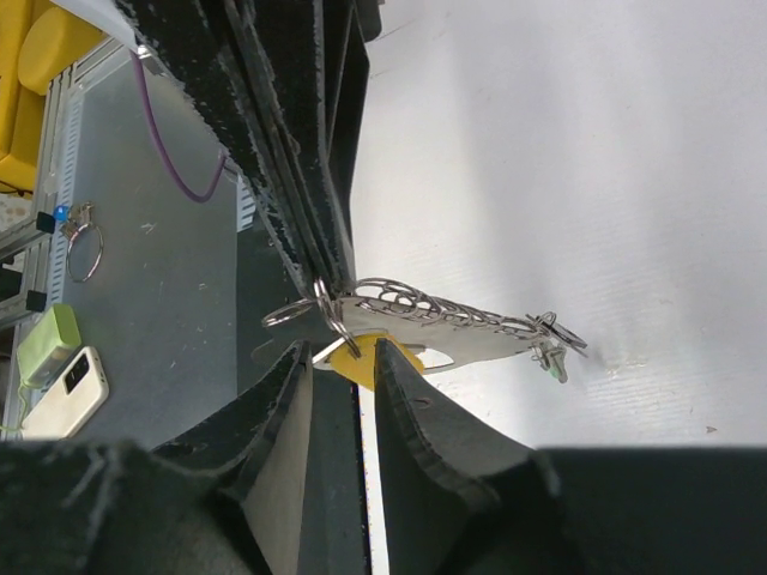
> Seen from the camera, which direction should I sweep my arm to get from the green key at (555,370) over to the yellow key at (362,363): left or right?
left
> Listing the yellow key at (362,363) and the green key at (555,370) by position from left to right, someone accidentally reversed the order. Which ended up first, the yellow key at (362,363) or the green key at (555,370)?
the green key
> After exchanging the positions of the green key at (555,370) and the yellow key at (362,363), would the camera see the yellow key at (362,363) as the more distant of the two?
yes
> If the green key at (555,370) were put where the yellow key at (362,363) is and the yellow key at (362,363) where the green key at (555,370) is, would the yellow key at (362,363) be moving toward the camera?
no
